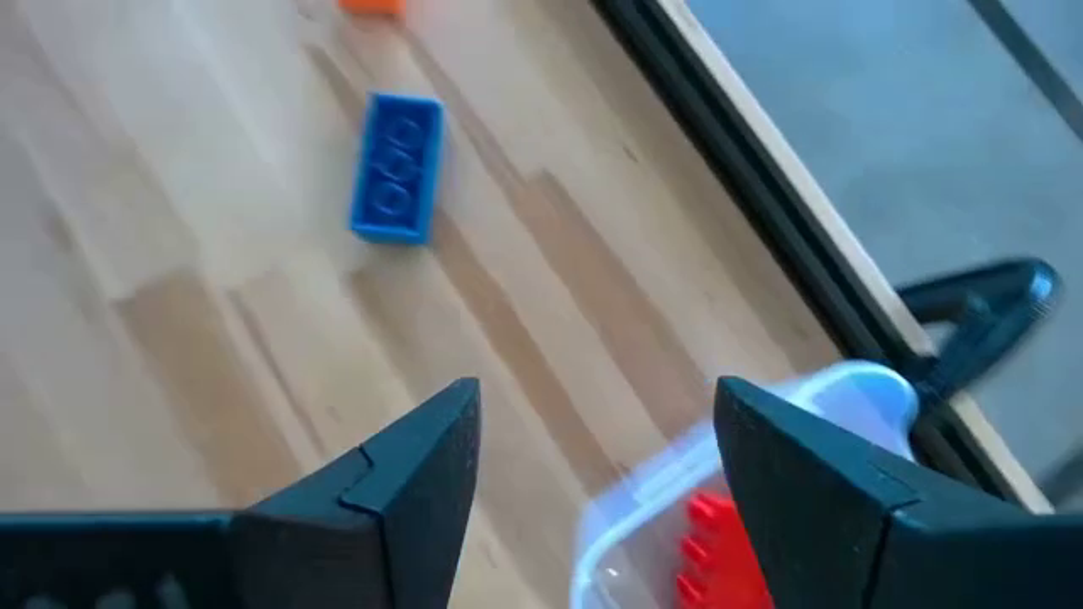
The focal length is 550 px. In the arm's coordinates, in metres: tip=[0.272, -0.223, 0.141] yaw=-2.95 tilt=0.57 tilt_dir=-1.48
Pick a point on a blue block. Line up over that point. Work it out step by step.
Blue block: at (398, 166)
Spot straight below the gripper: (554, 413)
Gap right in the picture: about -0.072 m
Gap up in the picture: about 0.110 m
Picture right, in the arm's axes = (cos(yaw), sin(yaw)) = (cos(-2.95), sin(-2.95)) = (-0.982, -0.190)
Picture up, in the arm's axes = (-sin(yaw), cos(yaw)) = (0.190, -0.982)
Move = gap right * picture right + gap up * picture up = -0.072 * (-0.982, -0.190) + 0.110 * (0.190, -0.982) = (0.092, -0.094) m
Target = tip + move = (0.272, -0.223) + (0.092, -0.094) = (0.364, -0.317) m
Length of the move = sqrt(0.092^2 + (-0.094)^2) = 0.132 m
Lined up before the move (within 0.02 m)? 0.132 >= 0.02, so no
